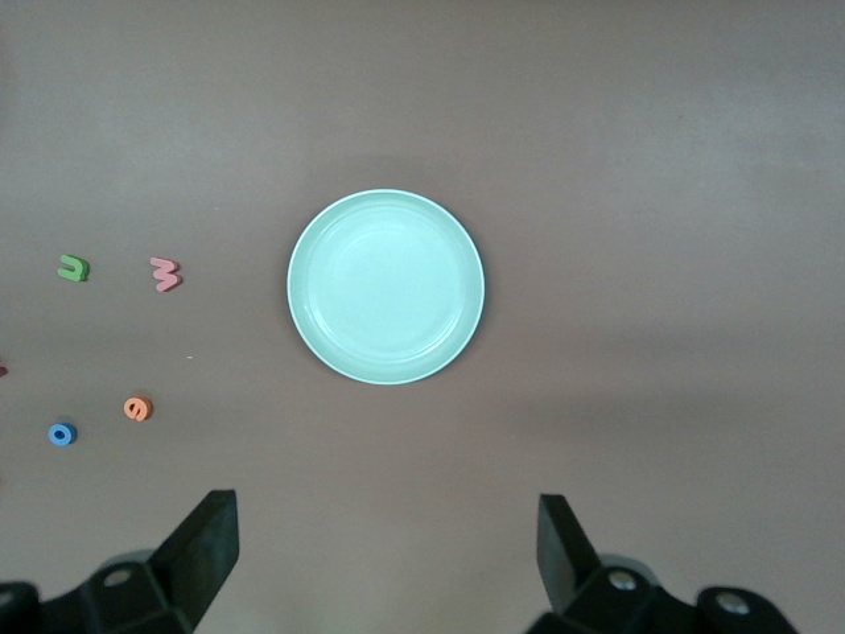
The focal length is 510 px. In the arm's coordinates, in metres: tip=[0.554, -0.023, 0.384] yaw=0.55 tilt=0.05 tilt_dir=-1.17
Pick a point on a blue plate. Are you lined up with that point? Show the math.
Blue plate: at (386, 274)
Going straight down, the gripper lands at: (414, 317)
Offset right in the image ≈ -0.028 m
Offset up in the image ≈ 0.046 m
Image right, in the arm's axes = (cos(yaw), sin(yaw)) = (cos(0.55), sin(0.55)) = (0.853, 0.523)
Image up, in the arm's axes = (-sin(yaw), cos(yaw)) = (-0.523, 0.853)
Move = offset right × image right + offset up × image up = -0.028 × (0.853, 0.523) + 0.046 × (-0.523, 0.853) = (-0.048, 0.025) m
New position = tip + move = (0.554, -0.023) + (-0.048, 0.025) = (0.506, 0.002) m
Length of the move = √((-0.048)² + 0.025²) = 0.054 m
Lined up (within 0.02 m)? 0.054 ≥ 0.02, so no
